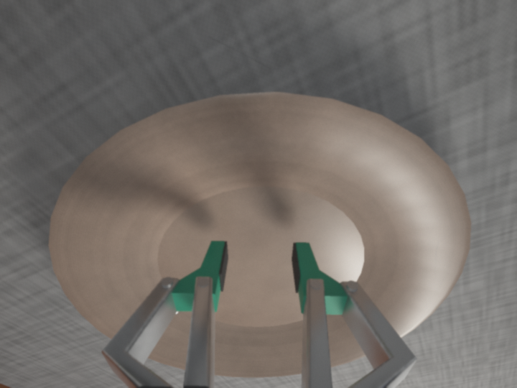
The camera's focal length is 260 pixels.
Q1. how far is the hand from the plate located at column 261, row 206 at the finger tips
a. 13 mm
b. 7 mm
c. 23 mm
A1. c.

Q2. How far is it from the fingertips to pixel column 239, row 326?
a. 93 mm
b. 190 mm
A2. a.

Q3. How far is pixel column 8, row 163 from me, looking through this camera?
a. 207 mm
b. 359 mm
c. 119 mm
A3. c.

